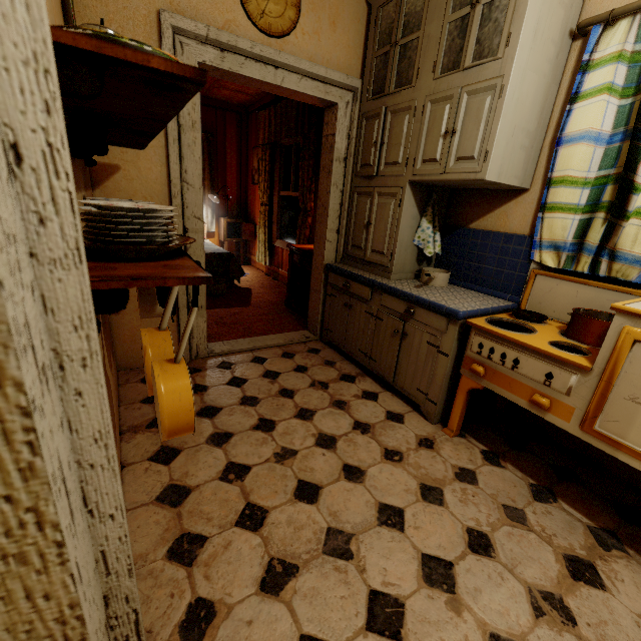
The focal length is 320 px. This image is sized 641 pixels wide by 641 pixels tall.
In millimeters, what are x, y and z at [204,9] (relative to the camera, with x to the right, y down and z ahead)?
(-721, -1939, 1998)

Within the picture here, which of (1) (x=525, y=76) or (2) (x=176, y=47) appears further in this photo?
(2) (x=176, y=47)

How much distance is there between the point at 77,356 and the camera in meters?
0.47

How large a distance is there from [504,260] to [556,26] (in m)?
1.28

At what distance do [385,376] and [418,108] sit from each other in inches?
75.1

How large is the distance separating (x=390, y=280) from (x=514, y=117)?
1225 millimetres

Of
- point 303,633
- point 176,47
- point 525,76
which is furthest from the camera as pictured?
point 176,47

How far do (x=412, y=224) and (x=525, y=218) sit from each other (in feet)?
2.45

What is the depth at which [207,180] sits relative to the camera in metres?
5.98

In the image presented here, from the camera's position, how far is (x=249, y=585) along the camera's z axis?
117 centimetres

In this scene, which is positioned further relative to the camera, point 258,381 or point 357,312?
point 357,312

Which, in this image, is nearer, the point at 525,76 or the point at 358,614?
the point at 358,614

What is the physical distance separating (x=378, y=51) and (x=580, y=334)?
242cm

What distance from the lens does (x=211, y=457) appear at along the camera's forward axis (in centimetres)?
173

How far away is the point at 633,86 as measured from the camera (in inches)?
64.2

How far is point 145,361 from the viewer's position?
3.67 feet

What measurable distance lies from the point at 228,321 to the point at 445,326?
2.44 metres

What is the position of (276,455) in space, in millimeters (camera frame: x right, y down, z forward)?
(-242, 750, 1783)

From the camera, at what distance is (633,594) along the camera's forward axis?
4.14 ft

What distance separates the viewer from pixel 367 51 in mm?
2539

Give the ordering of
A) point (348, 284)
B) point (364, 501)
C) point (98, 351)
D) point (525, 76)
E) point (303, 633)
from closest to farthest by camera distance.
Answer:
point (98, 351) → point (303, 633) → point (364, 501) → point (525, 76) → point (348, 284)

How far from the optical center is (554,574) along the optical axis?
51.5 inches

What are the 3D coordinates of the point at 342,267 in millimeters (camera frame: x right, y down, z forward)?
(193, -471, 2873)
